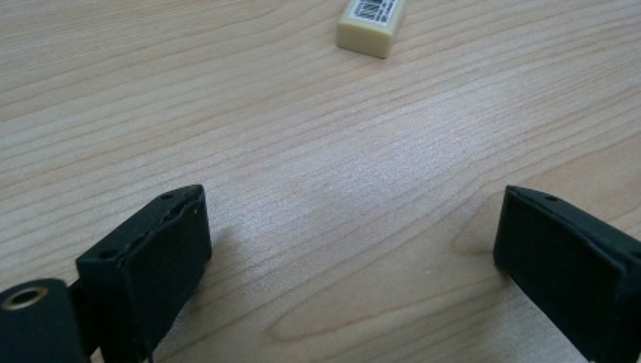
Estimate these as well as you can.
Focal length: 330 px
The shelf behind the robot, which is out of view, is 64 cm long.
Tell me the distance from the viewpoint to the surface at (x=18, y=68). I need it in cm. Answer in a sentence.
The distance between the lens and the surface at (x=18, y=68) is 13.5 cm.
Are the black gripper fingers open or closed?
open
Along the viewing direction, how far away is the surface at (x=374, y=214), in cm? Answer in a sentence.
The scene depth at the surface at (x=374, y=214) is 10.7 cm.
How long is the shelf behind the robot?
64 cm
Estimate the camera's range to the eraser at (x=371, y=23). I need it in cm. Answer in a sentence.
The eraser at (x=371, y=23) has a depth from the camera of 13.0 cm.
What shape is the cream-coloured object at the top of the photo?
a rectangular block
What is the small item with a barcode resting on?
a wood-grain surface
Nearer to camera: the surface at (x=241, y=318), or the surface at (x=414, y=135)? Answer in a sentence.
Looking at the surface at (x=241, y=318) and the surface at (x=414, y=135), the camera sits closer to the surface at (x=241, y=318).
